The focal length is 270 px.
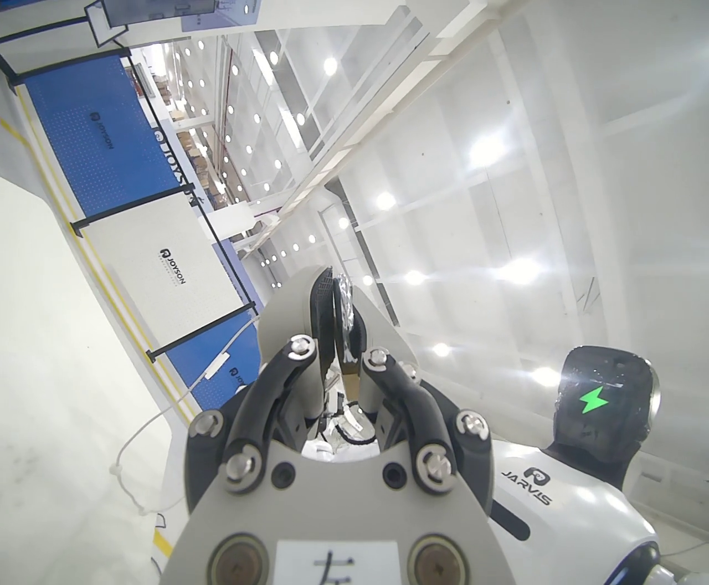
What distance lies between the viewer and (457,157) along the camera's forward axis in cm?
314.2

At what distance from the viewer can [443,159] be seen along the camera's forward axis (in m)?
3.327

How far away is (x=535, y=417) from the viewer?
395.5cm

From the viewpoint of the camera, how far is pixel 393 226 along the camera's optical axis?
4.627 meters

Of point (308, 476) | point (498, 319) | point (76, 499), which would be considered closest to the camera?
point (308, 476)

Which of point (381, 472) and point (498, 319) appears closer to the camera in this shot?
point (381, 472)

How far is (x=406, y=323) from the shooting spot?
5.752 metres

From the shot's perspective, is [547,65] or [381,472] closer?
[381,472]

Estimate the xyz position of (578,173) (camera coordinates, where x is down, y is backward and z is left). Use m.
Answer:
(-1.096, -2.290, -2.148)

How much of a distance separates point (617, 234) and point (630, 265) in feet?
1.194

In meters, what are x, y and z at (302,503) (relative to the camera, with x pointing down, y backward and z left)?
(0.051, -0.062, 0.010)

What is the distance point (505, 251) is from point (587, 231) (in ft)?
2.735

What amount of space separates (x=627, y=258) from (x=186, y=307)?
399.4cm

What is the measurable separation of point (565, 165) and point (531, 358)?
97.47 inches

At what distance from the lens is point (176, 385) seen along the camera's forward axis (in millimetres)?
2076

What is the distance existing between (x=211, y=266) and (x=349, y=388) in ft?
7.540

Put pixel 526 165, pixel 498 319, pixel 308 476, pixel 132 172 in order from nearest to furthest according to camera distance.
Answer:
pixel 308 476 < pixel 132 172 < pixel 526 165 < pixel 498 319

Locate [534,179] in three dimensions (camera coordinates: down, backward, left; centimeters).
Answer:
(-113.8, -256.7, -191.5)

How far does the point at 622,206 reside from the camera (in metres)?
2.181

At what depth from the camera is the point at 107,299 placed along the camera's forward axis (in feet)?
5.816

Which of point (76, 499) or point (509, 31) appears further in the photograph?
point (509, 31)

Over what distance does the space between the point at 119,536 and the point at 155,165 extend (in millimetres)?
2415

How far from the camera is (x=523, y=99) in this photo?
2399 mm
